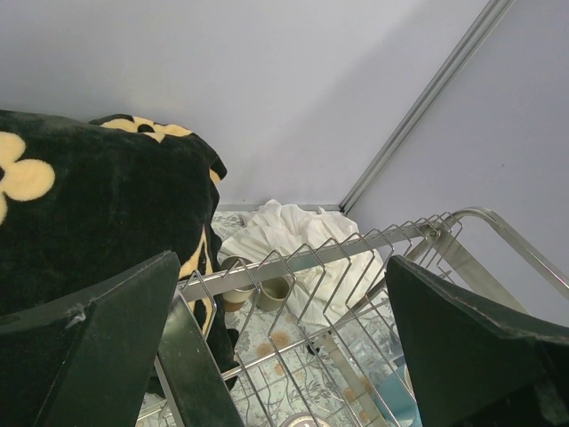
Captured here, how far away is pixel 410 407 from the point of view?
0.594 meters

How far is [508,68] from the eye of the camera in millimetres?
720

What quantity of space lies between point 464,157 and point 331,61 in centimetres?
39.0

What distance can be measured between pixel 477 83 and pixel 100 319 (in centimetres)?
89.4

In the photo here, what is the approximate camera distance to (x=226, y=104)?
649 mm

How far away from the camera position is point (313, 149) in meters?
0.850

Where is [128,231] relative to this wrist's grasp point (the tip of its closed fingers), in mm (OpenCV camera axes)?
(-173, -4, 236)

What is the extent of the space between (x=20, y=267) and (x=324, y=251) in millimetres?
282

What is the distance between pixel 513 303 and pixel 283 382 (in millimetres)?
386

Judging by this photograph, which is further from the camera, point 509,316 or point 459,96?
point 459,96

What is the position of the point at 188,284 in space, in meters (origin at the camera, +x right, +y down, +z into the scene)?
(-0.062, 0.041, 0.218)

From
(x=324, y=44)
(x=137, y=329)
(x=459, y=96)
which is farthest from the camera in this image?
(x=459, y=96)

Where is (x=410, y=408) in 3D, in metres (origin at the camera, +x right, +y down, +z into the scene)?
(0.213, 0.329, 0.594)

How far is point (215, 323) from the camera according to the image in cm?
47.0

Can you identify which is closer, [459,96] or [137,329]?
[137,329]

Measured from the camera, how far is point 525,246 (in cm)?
35.1

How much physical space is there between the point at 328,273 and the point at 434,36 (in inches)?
21.89

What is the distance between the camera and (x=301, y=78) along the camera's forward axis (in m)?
0.677

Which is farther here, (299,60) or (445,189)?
(445,189)

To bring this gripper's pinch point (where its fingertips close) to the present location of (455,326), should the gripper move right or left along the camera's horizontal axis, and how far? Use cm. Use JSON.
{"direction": "right", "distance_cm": 4.7}

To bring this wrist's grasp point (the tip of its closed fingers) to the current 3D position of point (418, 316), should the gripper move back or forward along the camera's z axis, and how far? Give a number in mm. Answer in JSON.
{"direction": "back", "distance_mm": 36}

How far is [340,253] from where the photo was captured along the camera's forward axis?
32.2 centimetres

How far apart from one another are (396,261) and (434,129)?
2.722 feet

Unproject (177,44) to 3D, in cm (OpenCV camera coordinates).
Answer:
(-16.9, -26.9, 53.0)

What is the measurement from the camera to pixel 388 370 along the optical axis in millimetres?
701

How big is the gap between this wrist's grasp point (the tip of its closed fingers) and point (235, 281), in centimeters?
10.8

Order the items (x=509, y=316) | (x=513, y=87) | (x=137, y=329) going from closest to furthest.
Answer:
(x=509, y=316), (x=137, y=329), (x=513, y=87)
